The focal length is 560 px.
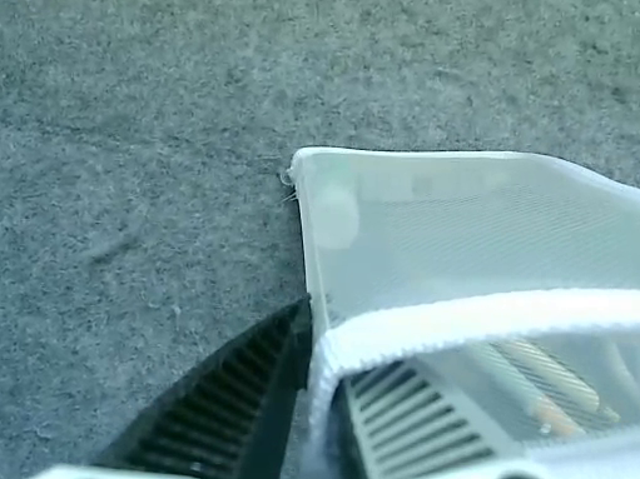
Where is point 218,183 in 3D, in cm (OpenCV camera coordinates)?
(-5.3, -3.0, 29.7)

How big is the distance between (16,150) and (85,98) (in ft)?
0.15

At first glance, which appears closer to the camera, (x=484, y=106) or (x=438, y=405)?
(x=438, y=405)

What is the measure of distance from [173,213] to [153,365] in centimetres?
7.9

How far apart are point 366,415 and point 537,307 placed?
0.138 ft

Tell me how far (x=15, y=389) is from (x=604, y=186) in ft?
1.05

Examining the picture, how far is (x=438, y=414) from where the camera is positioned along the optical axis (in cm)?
9.5

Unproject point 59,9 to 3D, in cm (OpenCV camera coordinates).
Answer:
(-13.9, -12.3, 30.4)

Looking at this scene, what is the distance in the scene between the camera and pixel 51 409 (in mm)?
289

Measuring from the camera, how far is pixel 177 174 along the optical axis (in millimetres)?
298

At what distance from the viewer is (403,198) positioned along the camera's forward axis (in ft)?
0.90

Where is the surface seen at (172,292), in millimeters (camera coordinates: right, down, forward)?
(-76, 27, 293)

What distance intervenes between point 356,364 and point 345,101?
0.22 metres

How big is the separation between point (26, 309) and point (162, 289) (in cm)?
6.9

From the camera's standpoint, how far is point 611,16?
30.5 centimetres

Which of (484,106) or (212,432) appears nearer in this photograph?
(212,432)

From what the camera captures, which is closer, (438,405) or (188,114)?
(438,405)

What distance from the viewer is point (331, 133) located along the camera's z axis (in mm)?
300

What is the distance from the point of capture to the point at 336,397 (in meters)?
0.11

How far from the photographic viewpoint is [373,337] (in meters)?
0.11

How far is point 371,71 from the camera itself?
30.2cm
